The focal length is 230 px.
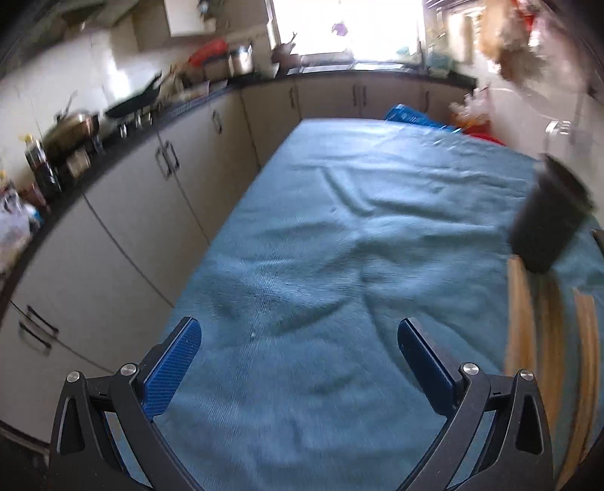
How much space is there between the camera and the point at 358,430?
0.340ft

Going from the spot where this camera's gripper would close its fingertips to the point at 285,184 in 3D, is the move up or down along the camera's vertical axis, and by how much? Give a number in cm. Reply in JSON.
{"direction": "up", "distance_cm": 12.0}

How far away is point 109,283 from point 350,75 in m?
1.48

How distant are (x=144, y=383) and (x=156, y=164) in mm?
922

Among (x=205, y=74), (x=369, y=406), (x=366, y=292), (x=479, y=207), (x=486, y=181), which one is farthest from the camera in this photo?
(x=205, y=74)

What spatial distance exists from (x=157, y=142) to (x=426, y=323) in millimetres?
983

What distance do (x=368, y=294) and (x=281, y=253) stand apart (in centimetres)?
8.4

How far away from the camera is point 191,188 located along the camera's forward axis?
0.96 m

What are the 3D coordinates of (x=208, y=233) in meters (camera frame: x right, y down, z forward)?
(-0.479, -0.093, 1.140)

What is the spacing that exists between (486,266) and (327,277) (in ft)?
0.50

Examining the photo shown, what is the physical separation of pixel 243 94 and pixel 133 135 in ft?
2.70

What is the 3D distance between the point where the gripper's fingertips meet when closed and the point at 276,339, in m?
0.04

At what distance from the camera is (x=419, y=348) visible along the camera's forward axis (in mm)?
83

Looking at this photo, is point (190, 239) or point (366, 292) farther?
point (190, 239)

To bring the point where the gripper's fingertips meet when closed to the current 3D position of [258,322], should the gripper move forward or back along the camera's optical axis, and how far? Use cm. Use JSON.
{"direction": "forward", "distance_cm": 3.1}

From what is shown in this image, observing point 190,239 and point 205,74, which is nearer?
point 190,239

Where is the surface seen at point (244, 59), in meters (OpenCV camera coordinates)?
(-0.358, -1.225, 1.066)

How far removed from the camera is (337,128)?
0.41 metres

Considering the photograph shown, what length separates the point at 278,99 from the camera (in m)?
1.20

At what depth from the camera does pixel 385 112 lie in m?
1.11

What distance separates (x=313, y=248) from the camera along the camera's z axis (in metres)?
0.21

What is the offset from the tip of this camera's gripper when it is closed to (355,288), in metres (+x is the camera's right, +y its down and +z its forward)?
(0.043, -0.007, 0.043)

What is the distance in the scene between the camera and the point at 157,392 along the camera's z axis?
2.47 inches

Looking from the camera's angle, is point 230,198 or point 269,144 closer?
point 230,198

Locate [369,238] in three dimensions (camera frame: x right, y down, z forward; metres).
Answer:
(0.063, -0.012, 0.205)

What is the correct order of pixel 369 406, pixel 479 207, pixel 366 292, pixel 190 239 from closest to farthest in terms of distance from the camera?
pixel 369 406 → pixel 366 292 → pixel 479 207 → pixel 190 239

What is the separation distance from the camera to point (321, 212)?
0.24 metres
